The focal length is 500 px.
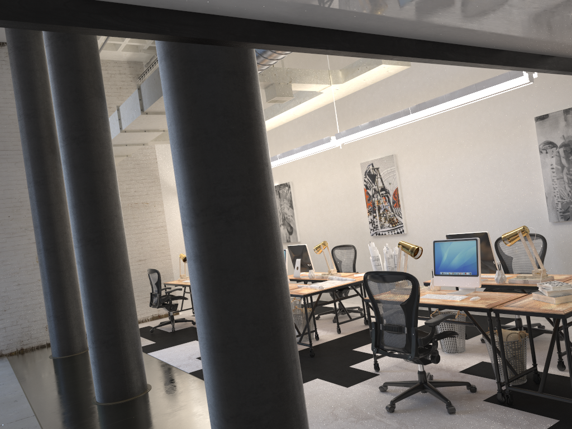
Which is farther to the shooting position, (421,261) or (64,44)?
(421,261)

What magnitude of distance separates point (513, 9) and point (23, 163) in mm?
8785

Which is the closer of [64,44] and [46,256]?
[64,44]

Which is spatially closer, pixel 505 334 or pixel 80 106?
pixel 505 334

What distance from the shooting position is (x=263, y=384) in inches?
97.2

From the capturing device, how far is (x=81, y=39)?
5.11m

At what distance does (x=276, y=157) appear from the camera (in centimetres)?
699

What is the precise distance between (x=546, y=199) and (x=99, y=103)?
4.99 metres

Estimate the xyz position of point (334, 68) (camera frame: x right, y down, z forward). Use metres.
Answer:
(0.81, -2.55, 8.25)

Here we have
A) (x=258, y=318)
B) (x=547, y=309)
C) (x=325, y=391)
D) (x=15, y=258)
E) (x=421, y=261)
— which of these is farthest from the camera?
(x=15, y=258)

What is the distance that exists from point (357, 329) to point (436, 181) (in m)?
2.29

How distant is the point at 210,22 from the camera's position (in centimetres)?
162

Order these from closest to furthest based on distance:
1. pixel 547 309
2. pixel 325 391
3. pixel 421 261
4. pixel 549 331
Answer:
pixel 547 309, pixel 325 391, pixel 549 331, pixel 421 261

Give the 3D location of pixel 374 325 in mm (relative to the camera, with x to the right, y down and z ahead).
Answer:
(725, 850, 4056)

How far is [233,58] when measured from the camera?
251 cm

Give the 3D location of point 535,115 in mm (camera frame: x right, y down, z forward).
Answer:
(2798, -1198, 5557)

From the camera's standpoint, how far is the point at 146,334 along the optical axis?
8426mm

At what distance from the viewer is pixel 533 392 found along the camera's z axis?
347 cm

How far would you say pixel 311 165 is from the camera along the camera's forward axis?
910 centimetres

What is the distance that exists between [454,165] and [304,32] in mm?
5163

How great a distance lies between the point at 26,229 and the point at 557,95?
8.36 metres

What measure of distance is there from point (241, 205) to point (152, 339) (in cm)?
610

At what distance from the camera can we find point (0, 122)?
8.63 meters
